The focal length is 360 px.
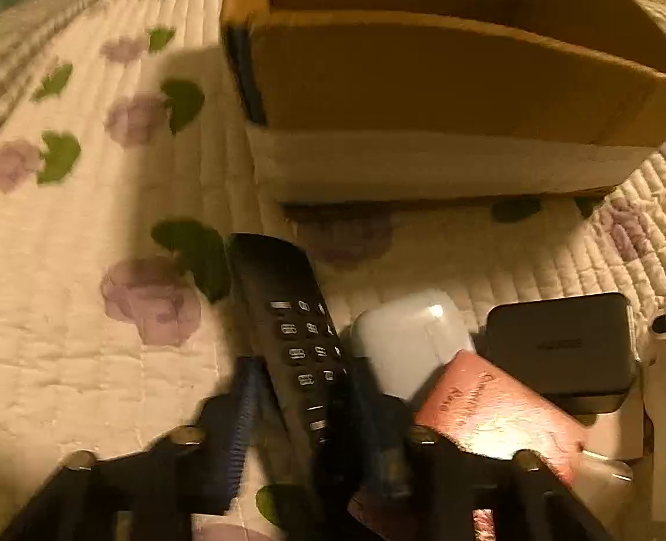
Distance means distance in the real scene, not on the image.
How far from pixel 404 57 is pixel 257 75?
0.040 m

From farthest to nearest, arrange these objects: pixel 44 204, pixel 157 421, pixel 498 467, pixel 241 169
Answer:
pixel 241 169, pixel 44 204, pixel 157 421, pixel 498 467

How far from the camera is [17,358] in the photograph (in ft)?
0.265

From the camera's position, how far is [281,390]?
0.372ft

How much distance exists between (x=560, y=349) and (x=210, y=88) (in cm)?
23.5

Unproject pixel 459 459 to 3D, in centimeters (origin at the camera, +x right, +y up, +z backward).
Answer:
(3.0, -4.3, -7.1)

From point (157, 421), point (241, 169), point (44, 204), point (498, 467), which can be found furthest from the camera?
point (241, 169)

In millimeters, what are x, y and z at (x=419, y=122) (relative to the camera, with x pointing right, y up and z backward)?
(29, 48, -108)

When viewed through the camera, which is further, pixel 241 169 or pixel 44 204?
pixel 241 169

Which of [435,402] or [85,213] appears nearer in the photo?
[435,402]

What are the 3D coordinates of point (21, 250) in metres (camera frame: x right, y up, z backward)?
(-0.124, 0.009, -0.104)

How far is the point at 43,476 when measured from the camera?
67mm

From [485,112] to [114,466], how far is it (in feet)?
0.480

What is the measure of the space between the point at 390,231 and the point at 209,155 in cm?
10.3

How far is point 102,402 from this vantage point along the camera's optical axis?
0.314ft

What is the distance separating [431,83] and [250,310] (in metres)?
0.095

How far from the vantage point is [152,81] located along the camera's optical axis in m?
0.194

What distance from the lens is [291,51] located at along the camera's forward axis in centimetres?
7.9

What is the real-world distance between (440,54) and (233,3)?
0.058m

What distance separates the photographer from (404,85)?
9.3 cm

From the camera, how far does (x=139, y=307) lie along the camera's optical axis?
4.88 inches

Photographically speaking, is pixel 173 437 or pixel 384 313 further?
pixel 384 313

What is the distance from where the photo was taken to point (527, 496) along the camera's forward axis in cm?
5.9
